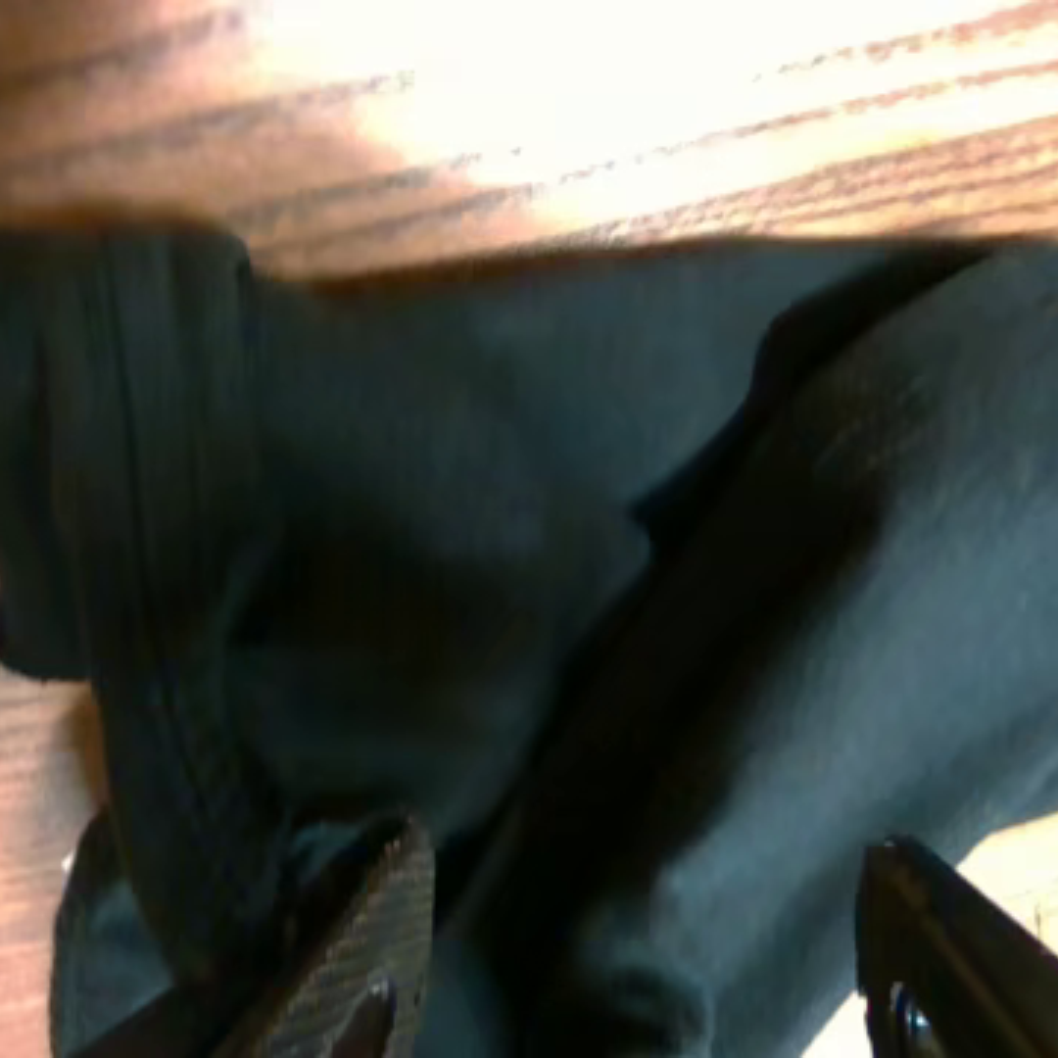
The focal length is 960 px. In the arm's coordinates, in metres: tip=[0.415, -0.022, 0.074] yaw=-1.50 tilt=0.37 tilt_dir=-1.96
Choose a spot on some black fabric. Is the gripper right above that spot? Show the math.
Black fabric: at (697, 562)
Going straight down, the gripper lands at: (524, 557)
Gap right in the picture ≈ 0.026 m
Gap up in the picture ≈ -0.005 m
Picture right, in the arm's axes = (cos(yaw), sin(yaw)) = (cos(-1.50), sin(-1.50)) = (0.071, -0.997)
Picture up, in the arm's axes = (-sin(yaw), cos(yaw)) = (0.997, 0.071)
Move = gap right × picture right + gap up × picture up = 0.026 × (0.071, -0.997) + (-0.005) × (0.997, 0.071) = (-0.003, -0.026) m
Target = tip + move = (0.415, -0.022) + (-0.003, -0.026) = (0.412, -0.048) m
Length of the move = √((-0.003)² + (-0.026)²) = 0.026 m
Lined up (within 0.02 m)? 0.026 ≥ 0.02, so no
